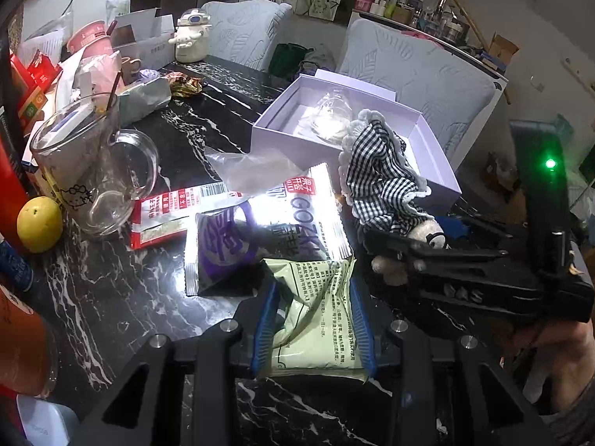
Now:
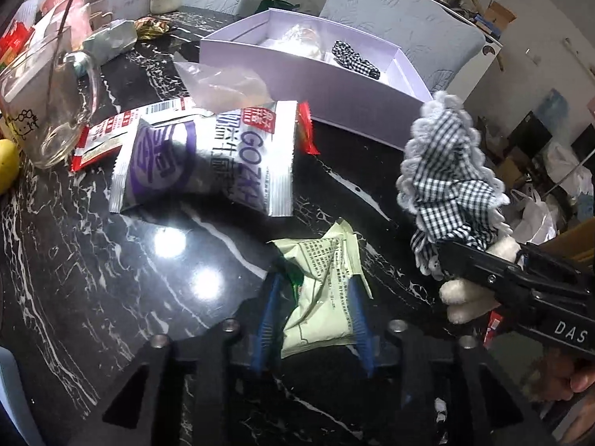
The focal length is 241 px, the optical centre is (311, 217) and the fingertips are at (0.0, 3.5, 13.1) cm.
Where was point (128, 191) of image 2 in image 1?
[202, 275]
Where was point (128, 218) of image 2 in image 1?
[205, 299]
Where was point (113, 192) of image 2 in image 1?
[188, 277]
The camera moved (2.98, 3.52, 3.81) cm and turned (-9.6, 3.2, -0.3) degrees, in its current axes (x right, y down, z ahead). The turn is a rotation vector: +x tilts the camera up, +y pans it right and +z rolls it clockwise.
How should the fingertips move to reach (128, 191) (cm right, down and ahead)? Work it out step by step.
In image 1: (202, 275)
Lens distortion: too large to triangulate
Depth by eye ≈ 11.4 cm
Right of the camera ≈ -11.0 cm
Down from the camera ≈ -1.6 cm
From the fingertips = (right, down, depth) - fingertips = (-11.0, -1.6, 11.4) - (0.0, 3.5, 13.1) = (-11.0, -5.1, -1.7) cm
Between the fingers? no
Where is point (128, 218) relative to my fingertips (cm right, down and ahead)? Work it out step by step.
In image 1: (205, 299)
Lens distortion: too large to triangulate
Depth by eye ≈ 12.2 cm
Right of the camera ≈ -11.7 cm
Down from the camera ≈ 0.0 cm
From the fingertips = (right, down, depth) - fingertips = (-11.7, 0.0, 12.2) - (0.0, 3.5, 13.1) = (-11.7, -3.5, -0.9) cm
Between the fingers? no
